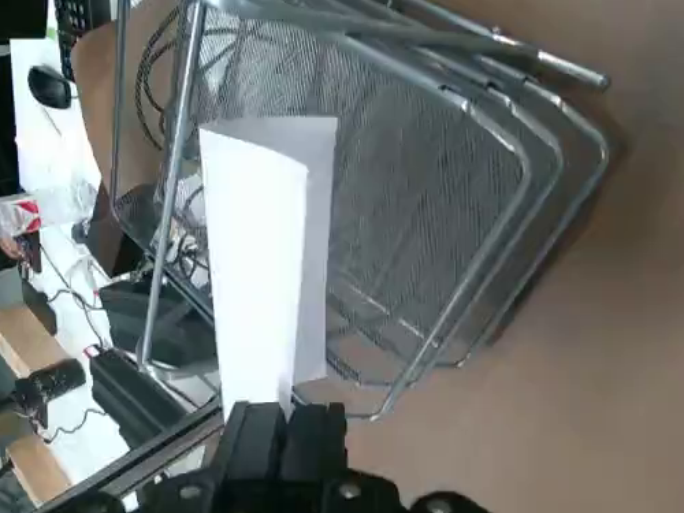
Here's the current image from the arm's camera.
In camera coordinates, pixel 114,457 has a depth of 1.289 m.
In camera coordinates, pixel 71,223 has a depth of 1.045 m.
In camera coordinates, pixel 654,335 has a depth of 0.427 m.
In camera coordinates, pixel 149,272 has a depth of 0.884 m.
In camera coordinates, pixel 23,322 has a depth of 1.312 m.
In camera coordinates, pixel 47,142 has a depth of 1.001 m.
